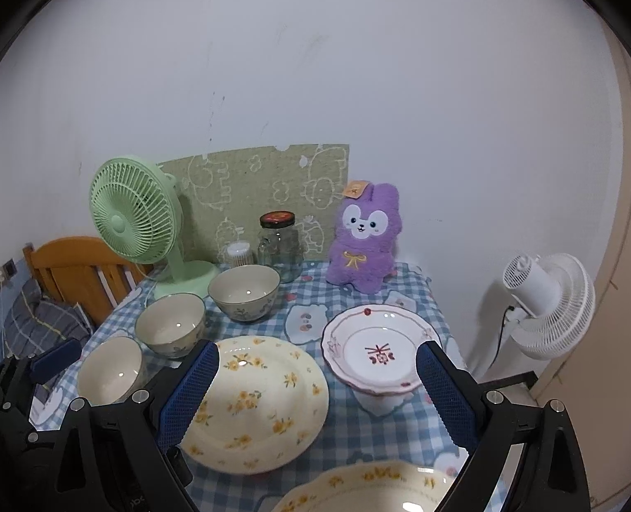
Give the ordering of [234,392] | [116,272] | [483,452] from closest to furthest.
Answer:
[483,452]
[234,392]
[116,272]

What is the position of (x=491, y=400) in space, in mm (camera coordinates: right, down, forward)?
(59, 47, 59)

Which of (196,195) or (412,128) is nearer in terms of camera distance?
(412,128)

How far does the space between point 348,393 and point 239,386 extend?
14.7cm

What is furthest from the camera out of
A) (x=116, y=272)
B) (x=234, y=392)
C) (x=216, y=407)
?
(x=116, y=272)

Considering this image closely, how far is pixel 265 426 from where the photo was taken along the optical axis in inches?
9.75

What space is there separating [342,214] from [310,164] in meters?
0.13

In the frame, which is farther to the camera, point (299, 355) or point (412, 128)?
point (412, 128)

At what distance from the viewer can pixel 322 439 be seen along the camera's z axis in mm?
238

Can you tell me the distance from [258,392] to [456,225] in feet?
1.84

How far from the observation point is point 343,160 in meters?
0.51

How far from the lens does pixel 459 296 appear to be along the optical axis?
0.65m

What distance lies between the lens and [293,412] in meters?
0.26

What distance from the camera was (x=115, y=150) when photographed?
0.49 meters

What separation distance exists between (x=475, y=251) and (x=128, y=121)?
3.194 feet

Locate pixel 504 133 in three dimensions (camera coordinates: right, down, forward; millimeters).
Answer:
(456, -309, 437)

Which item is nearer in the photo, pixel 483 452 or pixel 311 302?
pixel 483 452

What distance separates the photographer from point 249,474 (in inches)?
7.59

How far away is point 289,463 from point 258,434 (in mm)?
51

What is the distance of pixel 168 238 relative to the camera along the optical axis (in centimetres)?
39.3

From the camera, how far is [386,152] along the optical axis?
49.6cm

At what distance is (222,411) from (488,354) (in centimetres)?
66.8

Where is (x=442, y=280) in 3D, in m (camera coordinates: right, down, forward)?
(0.344, 0.061, 0.626)
